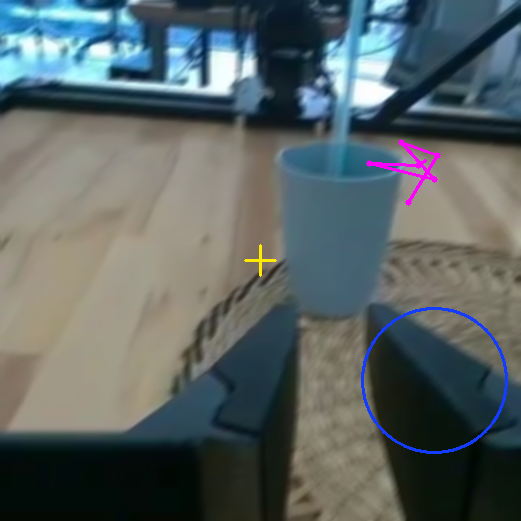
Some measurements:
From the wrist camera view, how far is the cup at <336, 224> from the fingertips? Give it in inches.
~8.6 inches
